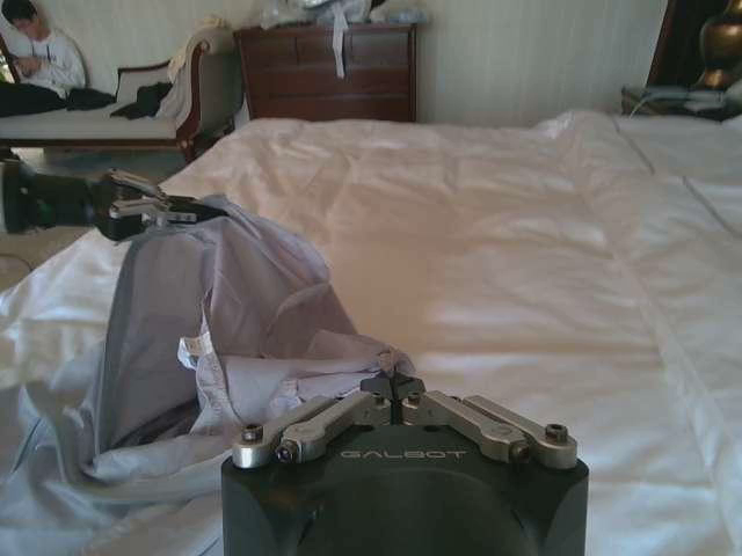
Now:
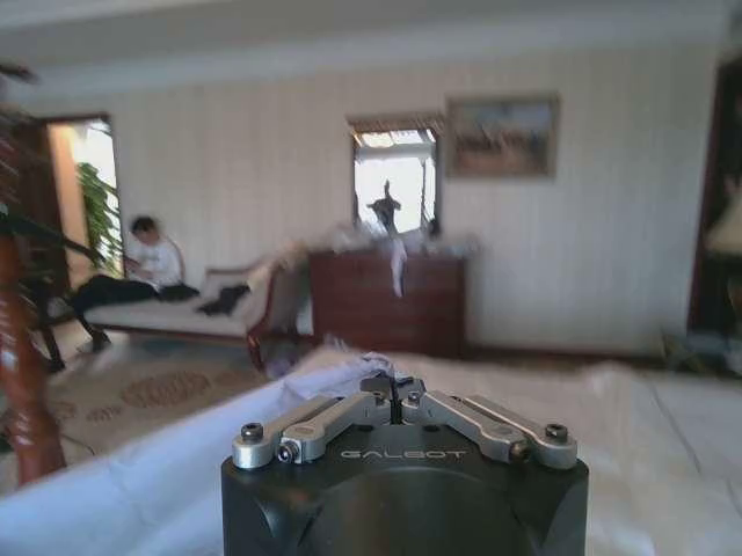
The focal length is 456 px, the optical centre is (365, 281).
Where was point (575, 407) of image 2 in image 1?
[530, 143]
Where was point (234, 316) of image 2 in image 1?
[159, 117]
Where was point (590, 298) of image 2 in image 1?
[549, 68]
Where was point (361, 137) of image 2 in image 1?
out of view
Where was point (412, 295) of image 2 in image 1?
[357, 75]
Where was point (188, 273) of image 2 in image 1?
[95, 74]
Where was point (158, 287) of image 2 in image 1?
[61, 92]
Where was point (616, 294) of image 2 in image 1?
[576, 62]
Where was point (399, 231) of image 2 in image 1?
out of view
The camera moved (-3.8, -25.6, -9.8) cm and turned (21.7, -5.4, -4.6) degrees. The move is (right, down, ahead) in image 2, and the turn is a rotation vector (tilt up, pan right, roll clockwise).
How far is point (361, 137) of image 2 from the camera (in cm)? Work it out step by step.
In image 1: out of view, so can't triangulate
Estimated depth ≈ 363.5 cm
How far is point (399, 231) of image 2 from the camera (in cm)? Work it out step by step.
In image 1: out of view, so can't triangulate
Estimated depth ≈ 333.0 cm
